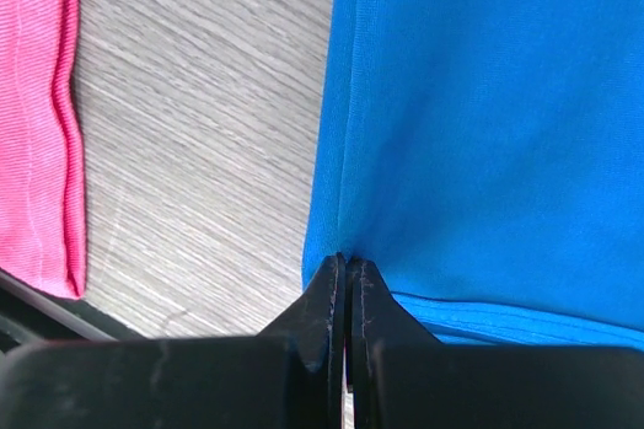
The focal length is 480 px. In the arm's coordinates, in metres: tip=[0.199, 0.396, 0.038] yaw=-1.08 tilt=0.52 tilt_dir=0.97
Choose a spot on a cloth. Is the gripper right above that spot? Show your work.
Cloth: at (535, 143)
Going straight down, the gripper lands at: (360, 256)
Gap right in the image ≈ 0.049 m
Gap up in the image ≈ 0.039 m
Image right, in the arm's axes = (cos(yaw), sin(yaw)) = (cos(-1.08), sin(-1.08)) = (0.471, -0.882)
Image up, in the arm's axes = (-sin(yaw), cos(yaw)) = (0.882, 0.471)
Move = gap right * image right + gap up * image up = 0.049 * (0.471, -0.882) + 0.039 * (0.882, 0.471) = (0.057, -0.025) m
New position = tip + move = (0.199, 0.396) + (0.057, -0.025) = (0.256, 0.371) m
Length of the move = sqrt(0.057^2 + (-0.025)^2) = 0.062 m
Lined up (within 0.02 m)? 0.062 >= 0.02, so no
